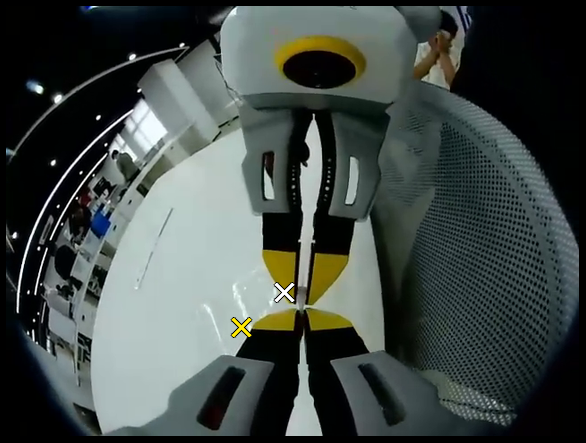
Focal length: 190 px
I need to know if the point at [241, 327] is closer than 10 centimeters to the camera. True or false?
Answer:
false
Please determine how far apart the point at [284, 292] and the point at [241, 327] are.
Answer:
14.5 centimeters
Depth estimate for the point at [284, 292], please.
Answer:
12.8 centimeters
